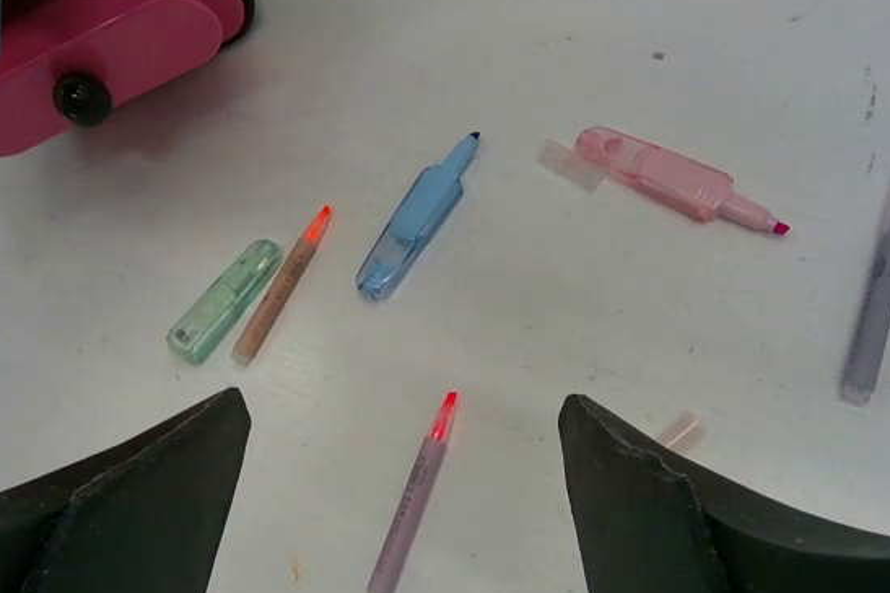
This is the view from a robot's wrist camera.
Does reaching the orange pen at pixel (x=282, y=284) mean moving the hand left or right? left
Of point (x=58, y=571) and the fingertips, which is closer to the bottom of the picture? point (x=58, y=571)
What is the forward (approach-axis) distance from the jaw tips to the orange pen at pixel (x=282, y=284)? 7 inches
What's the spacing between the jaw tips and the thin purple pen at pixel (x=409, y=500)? 6 inches
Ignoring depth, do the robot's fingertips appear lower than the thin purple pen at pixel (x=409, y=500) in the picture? no
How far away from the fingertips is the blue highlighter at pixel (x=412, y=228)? 9 inches
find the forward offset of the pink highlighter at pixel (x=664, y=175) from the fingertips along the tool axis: 7 inches
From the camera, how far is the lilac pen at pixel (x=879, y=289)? 11 inches
